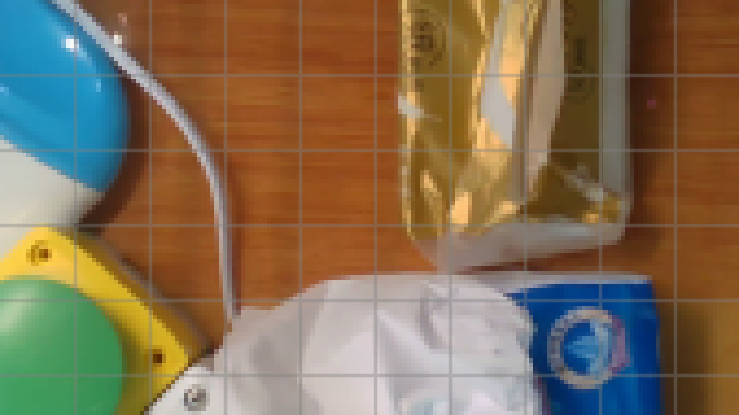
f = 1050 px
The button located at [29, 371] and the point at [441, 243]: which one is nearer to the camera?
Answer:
button located at [29, 371]
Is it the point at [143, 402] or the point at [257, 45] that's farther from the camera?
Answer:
point at [257, 45]
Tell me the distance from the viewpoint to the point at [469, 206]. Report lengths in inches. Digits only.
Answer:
15.4
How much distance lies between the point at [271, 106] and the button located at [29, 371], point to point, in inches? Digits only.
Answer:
5.8
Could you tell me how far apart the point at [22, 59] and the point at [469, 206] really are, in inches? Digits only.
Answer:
7.0
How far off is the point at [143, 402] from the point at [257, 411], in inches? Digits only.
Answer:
1.6
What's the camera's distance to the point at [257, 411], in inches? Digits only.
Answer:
13.9
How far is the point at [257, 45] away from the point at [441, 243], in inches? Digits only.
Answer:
4.4
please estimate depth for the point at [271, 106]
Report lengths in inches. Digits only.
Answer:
17.0
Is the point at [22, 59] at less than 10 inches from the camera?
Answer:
No.
